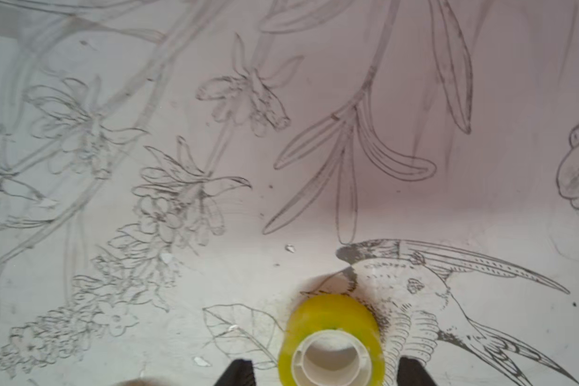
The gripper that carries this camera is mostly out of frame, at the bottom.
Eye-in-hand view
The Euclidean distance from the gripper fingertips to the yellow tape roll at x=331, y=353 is 6.9 centimetres.
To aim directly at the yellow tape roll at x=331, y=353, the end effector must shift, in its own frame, down.
